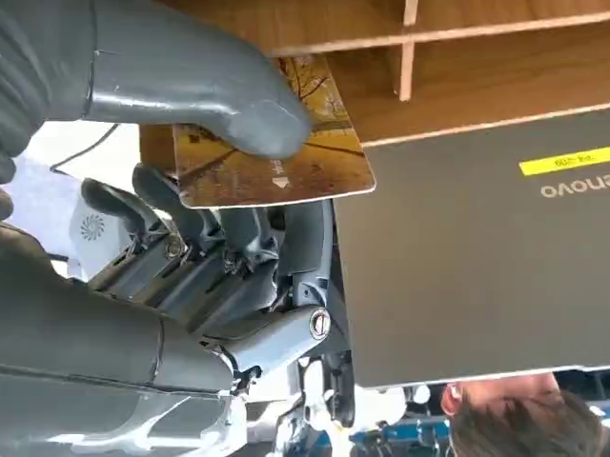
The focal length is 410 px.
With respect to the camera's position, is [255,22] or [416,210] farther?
[416,210]

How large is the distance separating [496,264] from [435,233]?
4.4cm

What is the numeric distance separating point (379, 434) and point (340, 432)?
0.690ft

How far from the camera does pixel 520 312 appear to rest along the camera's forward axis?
0.255 meters

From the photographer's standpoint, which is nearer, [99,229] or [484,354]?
[484,354]

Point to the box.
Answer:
[510,68]

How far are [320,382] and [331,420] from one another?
18.1 centimetres

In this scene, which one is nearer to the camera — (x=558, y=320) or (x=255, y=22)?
(x=255, y=22)

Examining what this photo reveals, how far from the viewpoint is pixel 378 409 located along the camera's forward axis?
191.1 cm

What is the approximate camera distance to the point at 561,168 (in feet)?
0.973

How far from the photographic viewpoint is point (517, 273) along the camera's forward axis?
0.267 m

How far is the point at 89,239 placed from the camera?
1.385 m

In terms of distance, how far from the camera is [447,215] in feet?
0.982

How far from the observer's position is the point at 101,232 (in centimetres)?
138.0

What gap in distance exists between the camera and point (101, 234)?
1.377m

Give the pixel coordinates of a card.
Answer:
(291, 161)

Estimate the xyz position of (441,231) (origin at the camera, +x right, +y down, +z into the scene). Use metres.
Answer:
(0.096, 0.002, 0.294)

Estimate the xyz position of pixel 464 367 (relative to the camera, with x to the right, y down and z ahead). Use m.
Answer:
(0.095, 0.083, 0.247)

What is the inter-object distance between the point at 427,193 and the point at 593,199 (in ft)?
0.352
